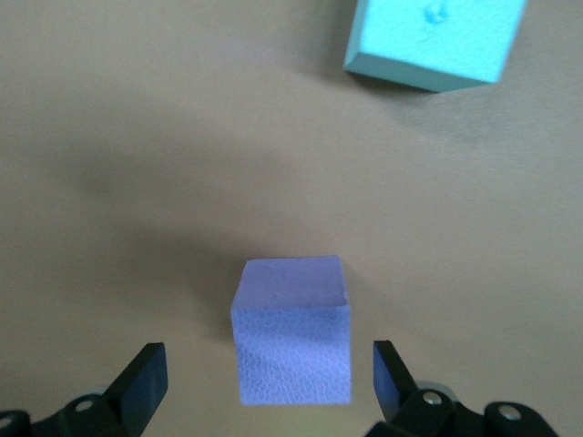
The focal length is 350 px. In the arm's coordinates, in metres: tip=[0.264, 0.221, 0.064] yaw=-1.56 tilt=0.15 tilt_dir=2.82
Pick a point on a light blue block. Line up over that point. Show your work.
Light blue block: pixel (290, 309)
Spot straight below the gripper: (271, 340)
Offset right in the image ≈ 0.009 m
Offset up in the image ≈ 0.016 m
Image right, in the arm's axes = (cos(yaw), sin(yaw)) = (cos(-1.56), sin(-1.56)) = (0.011, -1.000)
Image up, in the arm's axes = (-sin(yaw), cos(yaw)) = (1.000, 0.011)
Move = offset right · image right + offset up · image up = 0.009 · (0.011, -1.000) + 0.016 · (1.000, 0.011) = (0.016, -0.009) m
Goal = tip + move = (0.264, 0.221) + (0.016, -0.009) = (0.280, 0.212) m
Length of the move = √(0.016² + (-0.009)²) = 0.018 m
Lined up before the move (within 0.02 m)? 0.018 < 0.02, so yes
